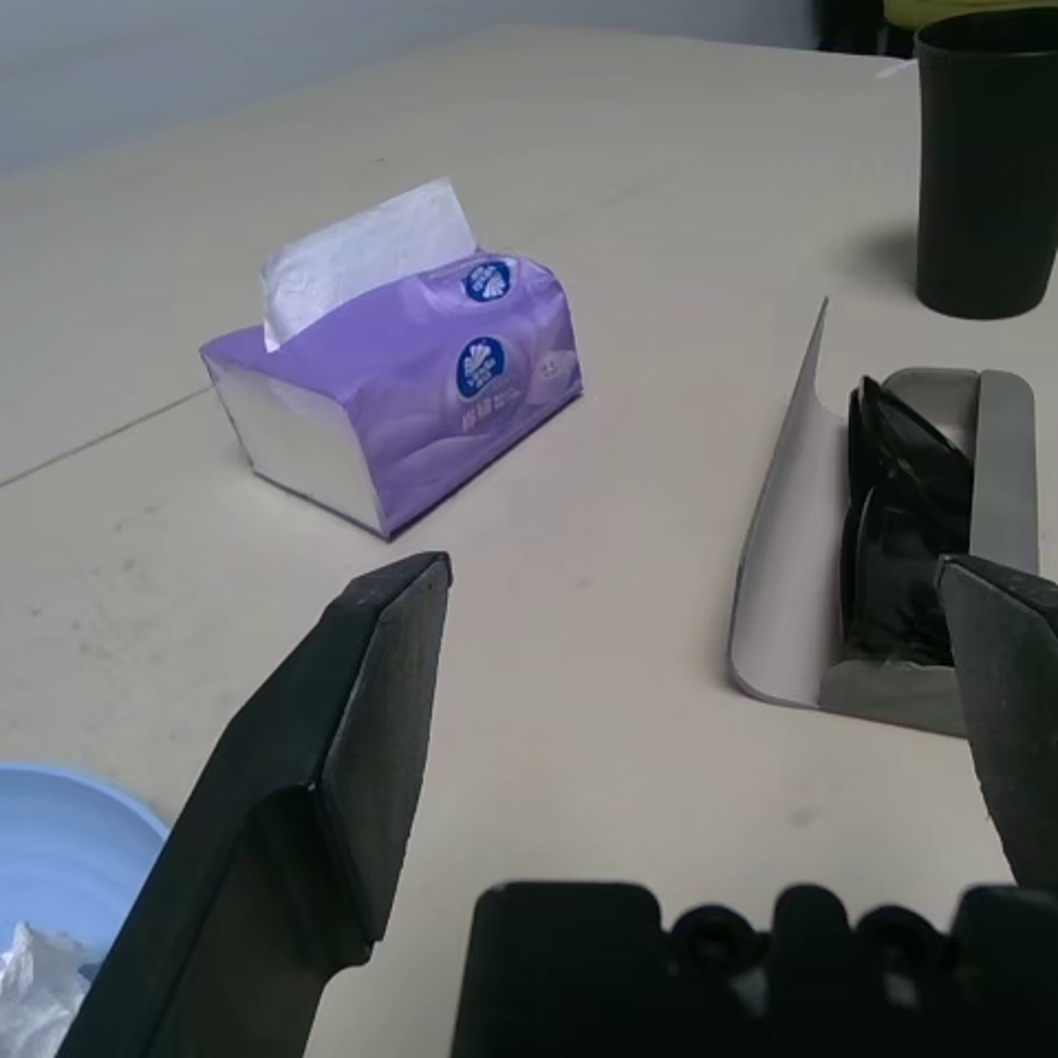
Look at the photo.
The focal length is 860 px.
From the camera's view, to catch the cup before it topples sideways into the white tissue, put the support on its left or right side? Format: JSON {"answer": "left"}
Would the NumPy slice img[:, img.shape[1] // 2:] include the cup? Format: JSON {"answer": "yes"}
